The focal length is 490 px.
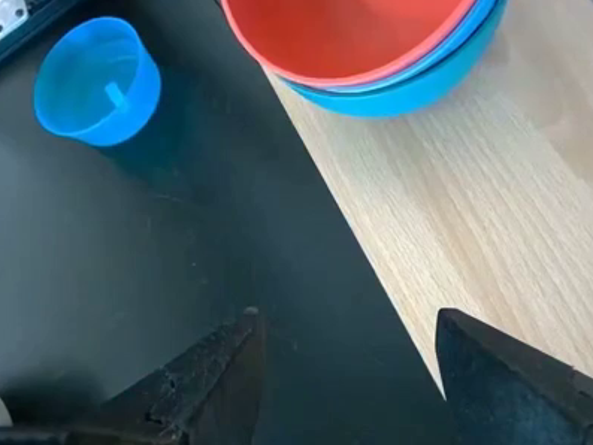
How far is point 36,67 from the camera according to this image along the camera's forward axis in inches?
21.28

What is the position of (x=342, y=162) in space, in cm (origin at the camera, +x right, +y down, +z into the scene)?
(3.1, -4.0, 32.1)

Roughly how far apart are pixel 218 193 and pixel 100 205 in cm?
12.3

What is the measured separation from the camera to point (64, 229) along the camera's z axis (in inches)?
17.88

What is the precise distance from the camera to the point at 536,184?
10.63 inches

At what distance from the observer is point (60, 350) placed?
0.415 metres

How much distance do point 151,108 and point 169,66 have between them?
48 mm

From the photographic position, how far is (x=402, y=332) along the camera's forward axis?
0.317 m

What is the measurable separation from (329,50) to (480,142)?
0.346ft

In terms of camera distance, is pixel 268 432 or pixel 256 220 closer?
pixel 268 432

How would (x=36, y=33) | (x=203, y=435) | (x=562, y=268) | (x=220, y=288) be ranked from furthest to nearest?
(x=36, y=33), (x=220, y=288), (x=562, y=268), (x=203, y=435)

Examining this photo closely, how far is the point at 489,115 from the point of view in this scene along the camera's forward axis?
292 millimetres

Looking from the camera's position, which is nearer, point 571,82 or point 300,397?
point 571,82

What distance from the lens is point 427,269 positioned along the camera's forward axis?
0.279 metres

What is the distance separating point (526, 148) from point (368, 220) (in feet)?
0.330

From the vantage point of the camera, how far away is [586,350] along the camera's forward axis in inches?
9.31

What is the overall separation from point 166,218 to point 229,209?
0.197ft

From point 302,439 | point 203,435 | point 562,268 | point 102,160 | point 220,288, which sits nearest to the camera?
point 203,435

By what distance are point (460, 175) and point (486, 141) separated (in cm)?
2.6

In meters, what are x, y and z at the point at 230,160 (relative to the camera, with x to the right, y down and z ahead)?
(-0.055, -0.051, 0.407)

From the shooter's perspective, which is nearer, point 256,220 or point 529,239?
point 529,239

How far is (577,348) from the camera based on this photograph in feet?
0.781

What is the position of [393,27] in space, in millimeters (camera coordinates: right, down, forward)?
(53, -106, 267)
